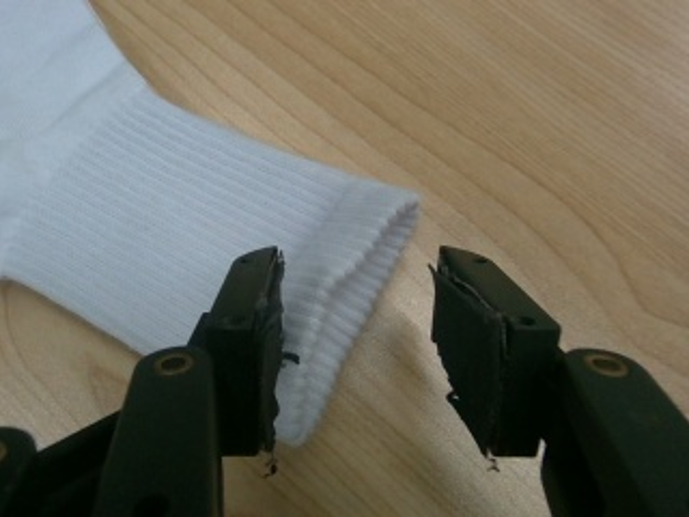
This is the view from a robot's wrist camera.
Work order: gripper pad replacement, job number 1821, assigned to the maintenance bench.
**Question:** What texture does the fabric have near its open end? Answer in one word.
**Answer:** Ribbed

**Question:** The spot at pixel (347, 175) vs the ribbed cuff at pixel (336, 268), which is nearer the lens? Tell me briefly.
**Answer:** Pretty sure it's the ribbed cuff at pixel (336, 268).

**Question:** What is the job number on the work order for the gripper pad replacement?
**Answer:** Job number 1821

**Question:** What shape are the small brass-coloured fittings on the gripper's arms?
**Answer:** They are round, like small rings.

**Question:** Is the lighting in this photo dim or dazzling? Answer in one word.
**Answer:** Dim

